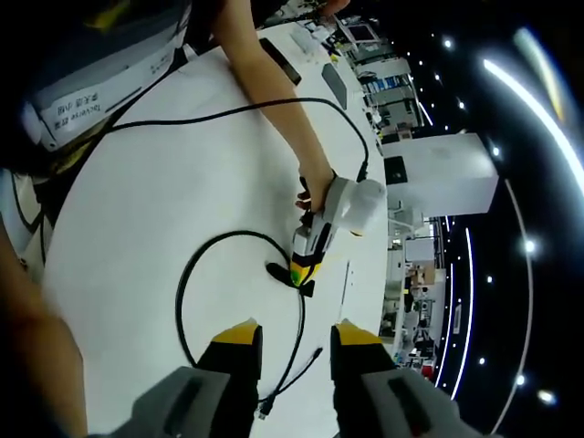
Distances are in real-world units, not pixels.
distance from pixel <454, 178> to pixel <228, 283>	3.162 m
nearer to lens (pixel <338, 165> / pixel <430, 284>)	Pixel <338, 165>
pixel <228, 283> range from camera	0.233 m
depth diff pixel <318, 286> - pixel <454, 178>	-1.618 m
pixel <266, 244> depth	0.297 m
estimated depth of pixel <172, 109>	0.170 m
